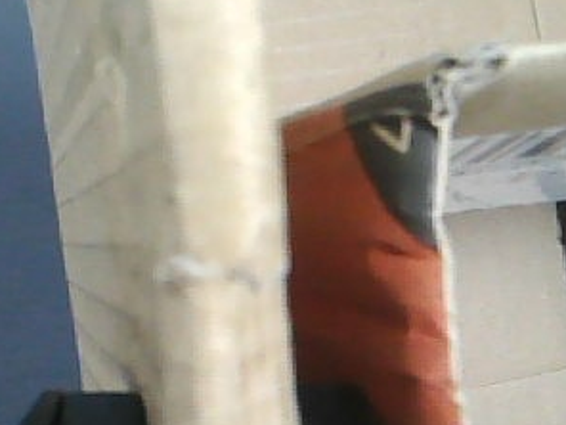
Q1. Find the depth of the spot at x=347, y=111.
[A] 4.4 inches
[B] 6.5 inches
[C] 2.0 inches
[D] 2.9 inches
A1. [A] 4.4 inches

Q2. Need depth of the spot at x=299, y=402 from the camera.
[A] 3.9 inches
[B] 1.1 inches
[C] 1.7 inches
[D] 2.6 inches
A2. [A] 3.9 inches

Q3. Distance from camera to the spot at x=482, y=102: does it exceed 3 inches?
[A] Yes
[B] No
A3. [A] Yes

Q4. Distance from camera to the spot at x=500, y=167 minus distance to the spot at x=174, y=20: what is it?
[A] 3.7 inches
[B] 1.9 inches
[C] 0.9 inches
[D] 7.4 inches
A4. [A] 3.7 inches

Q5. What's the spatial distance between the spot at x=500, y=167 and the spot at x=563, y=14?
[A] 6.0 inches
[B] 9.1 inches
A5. [A] 6.0 inches

